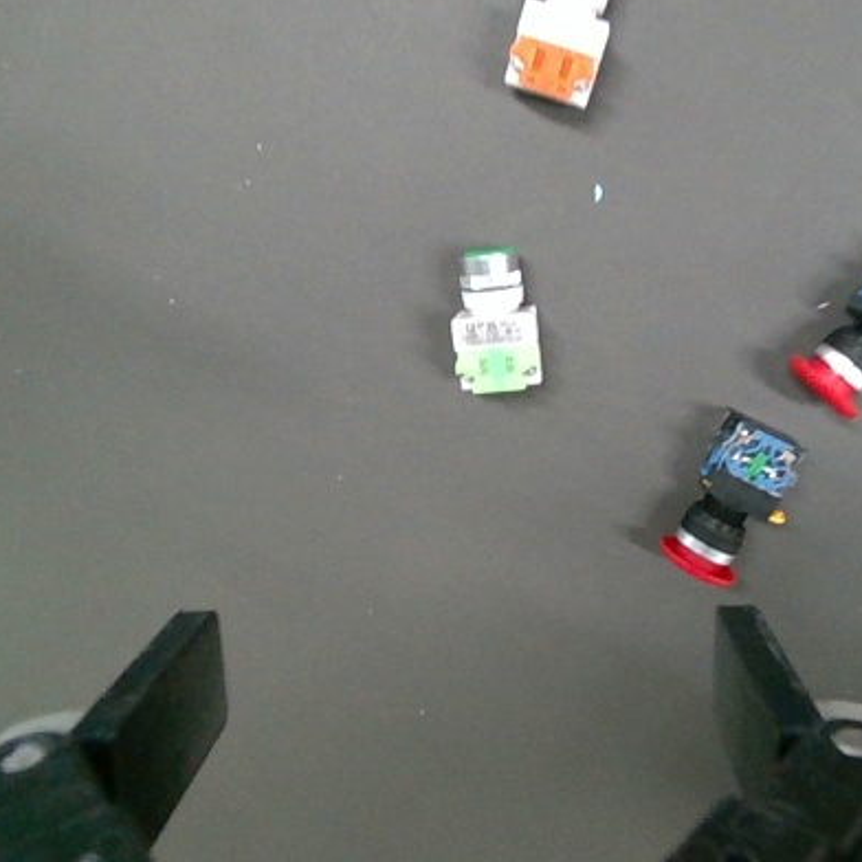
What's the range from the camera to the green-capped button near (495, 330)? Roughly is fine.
About 15 inches
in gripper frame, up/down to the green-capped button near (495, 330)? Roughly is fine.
Up 2 inches
